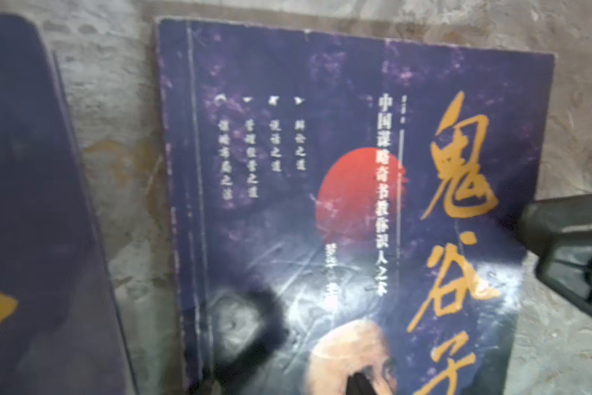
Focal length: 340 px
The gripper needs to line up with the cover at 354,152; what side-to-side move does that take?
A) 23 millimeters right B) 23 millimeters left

A

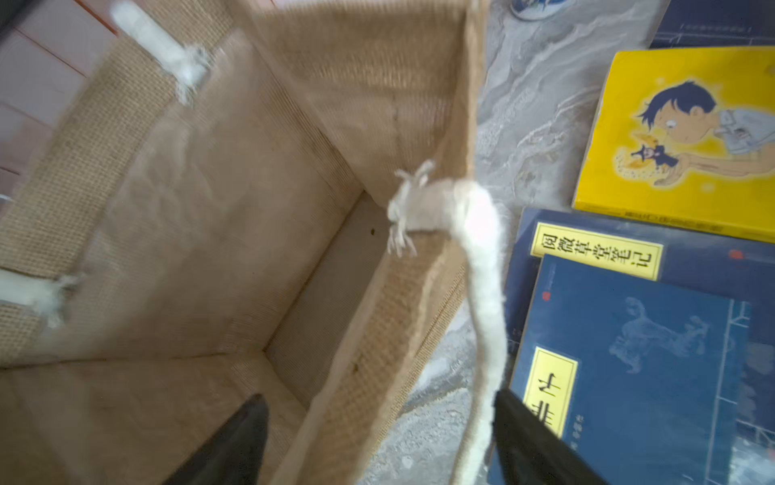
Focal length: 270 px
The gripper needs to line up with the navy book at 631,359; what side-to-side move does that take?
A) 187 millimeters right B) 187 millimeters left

A

